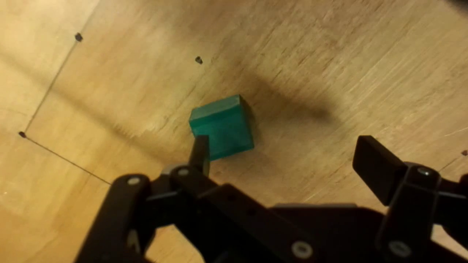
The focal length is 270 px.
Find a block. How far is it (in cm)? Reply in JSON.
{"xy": [227, 127], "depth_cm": 19.1}
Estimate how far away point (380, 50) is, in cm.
20.1
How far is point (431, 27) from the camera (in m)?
0.194
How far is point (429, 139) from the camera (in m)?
0.225
